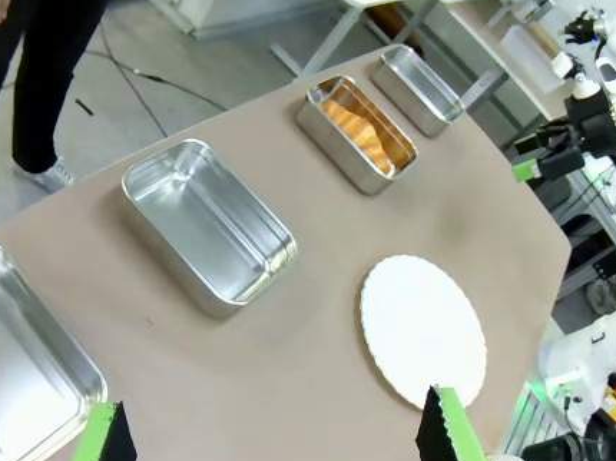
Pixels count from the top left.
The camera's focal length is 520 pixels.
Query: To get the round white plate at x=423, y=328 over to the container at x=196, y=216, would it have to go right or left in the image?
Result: Left
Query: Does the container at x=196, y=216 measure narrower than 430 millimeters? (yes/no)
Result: Yes
